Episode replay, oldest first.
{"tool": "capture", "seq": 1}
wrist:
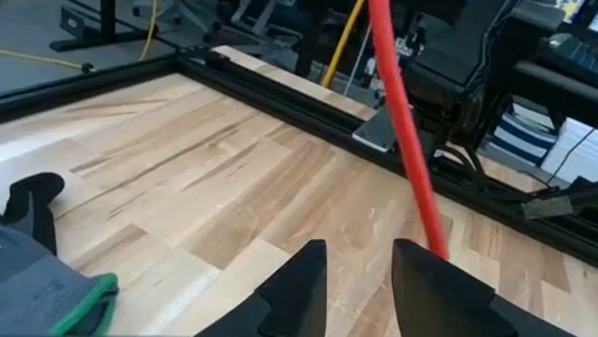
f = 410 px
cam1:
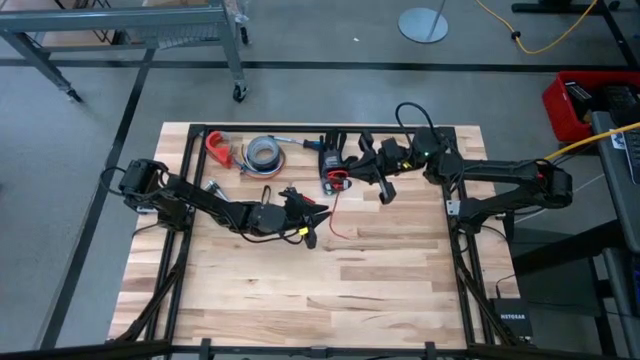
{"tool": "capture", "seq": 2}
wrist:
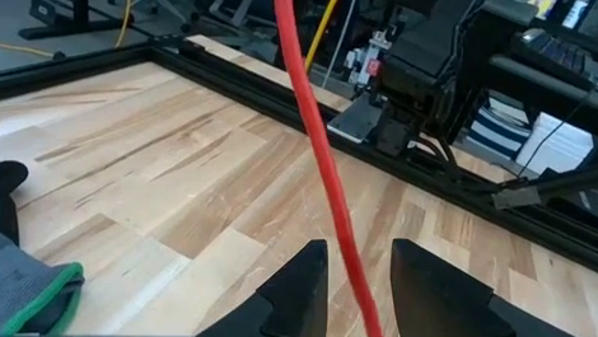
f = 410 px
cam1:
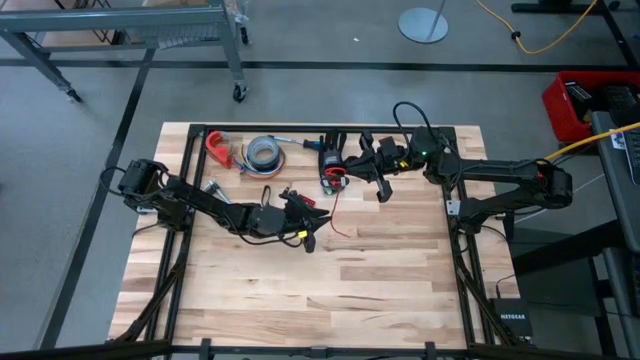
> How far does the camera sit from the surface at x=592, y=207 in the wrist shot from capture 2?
54 cm
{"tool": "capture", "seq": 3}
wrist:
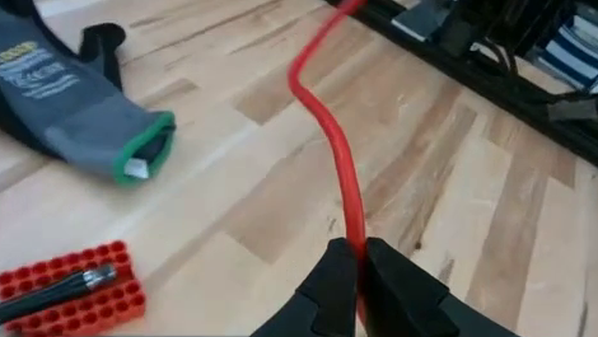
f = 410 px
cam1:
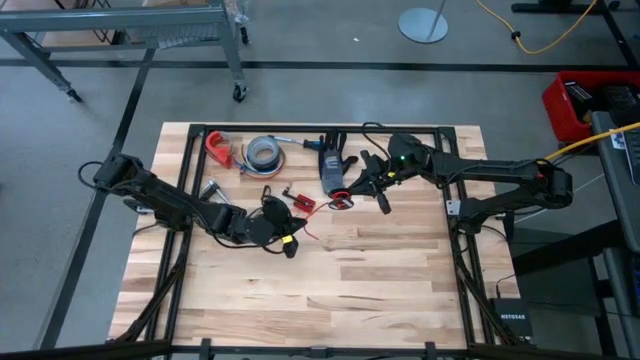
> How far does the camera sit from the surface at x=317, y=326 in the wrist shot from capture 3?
6 cm
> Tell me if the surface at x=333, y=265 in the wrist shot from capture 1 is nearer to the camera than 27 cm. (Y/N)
N
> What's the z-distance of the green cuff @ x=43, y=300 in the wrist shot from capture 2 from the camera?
23 cm
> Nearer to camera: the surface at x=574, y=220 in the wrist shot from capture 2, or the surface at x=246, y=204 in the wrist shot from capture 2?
the surface at x=246, y=204 in the wrist shot from capture 2
